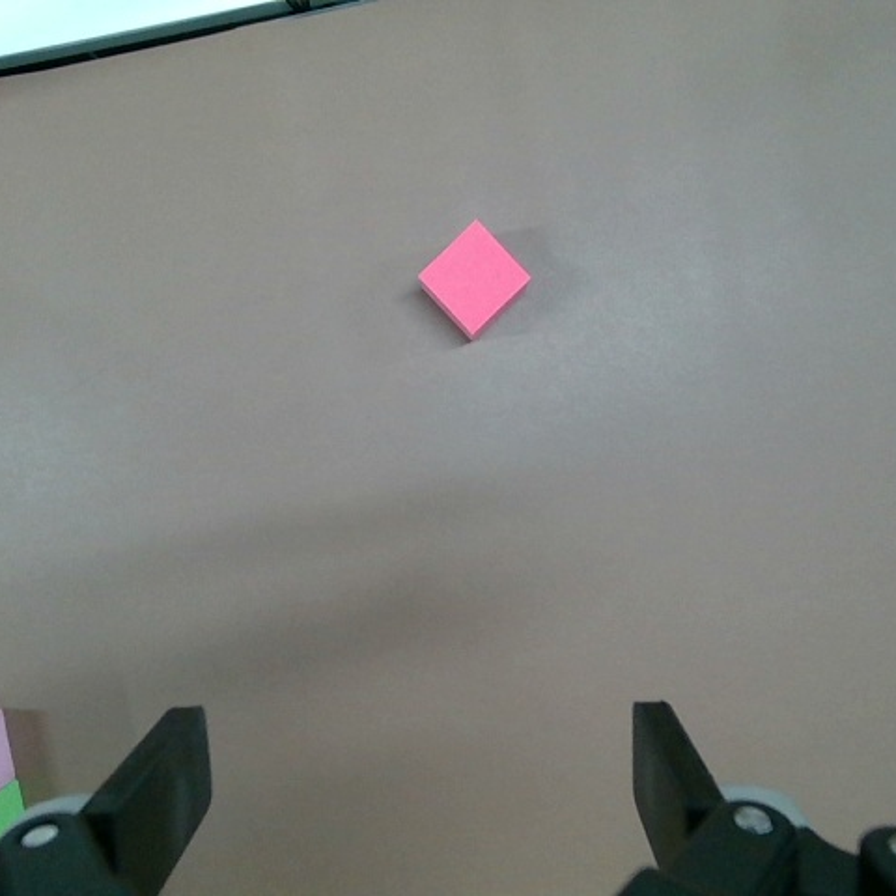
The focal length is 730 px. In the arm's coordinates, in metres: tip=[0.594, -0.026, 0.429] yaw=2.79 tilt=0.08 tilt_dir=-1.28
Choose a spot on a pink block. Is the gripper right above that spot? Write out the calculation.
Pink block: at (473, 279)
Where the gripper would land: (478, 494)
Gap right in the picture ~ 0.001 m
Gap up in the picture ~ 0.165 m
Picture right, in the arm's axes = (cos(yaw), sin(yaw)) = (cos(2.79), sin(2.79)) = (-0.939, 0.344)
Picture up, in the arm's axes = (-sin(yaw), cos(yaw)) = (-0.344, -0.939)
Move = gap right * picture right + gap up * picture up = 0.001 * (-0.939, 0.344) + 0.165 * (-0.344, -0.939) = (-0.058, -0.155) m
New position = tip + move = (0.594, -0.026) + (-0.058, -0.155) = (0.536, -0.181) m
Length of the move = sqrt((-0.058)**2 + (-0.155)**2) = 0.165 m
Lined up (within 0.02 m)? 0.165 >= 0.02, so no
